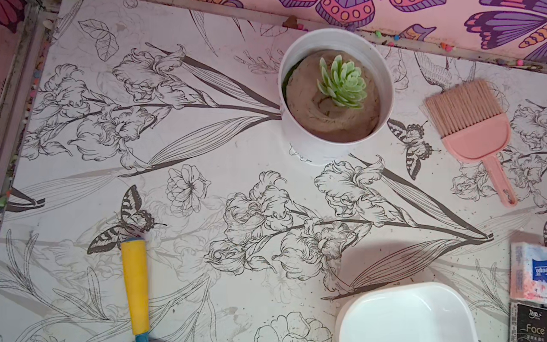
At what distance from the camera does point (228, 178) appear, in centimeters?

about 40.6 cm

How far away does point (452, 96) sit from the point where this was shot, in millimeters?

about 437 mm

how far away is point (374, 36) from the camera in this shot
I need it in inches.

about 19.3 in

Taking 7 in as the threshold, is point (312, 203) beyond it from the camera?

yes

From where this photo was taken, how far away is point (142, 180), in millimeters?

about 403 mm

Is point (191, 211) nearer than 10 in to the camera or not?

no

